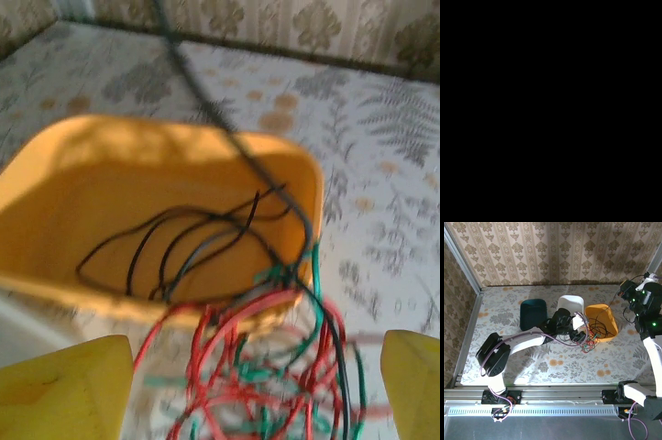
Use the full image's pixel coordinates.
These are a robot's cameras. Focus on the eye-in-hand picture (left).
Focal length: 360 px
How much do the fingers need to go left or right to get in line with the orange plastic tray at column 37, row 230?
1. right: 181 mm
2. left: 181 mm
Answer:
2.
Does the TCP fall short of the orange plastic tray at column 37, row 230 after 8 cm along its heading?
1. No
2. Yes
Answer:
2.
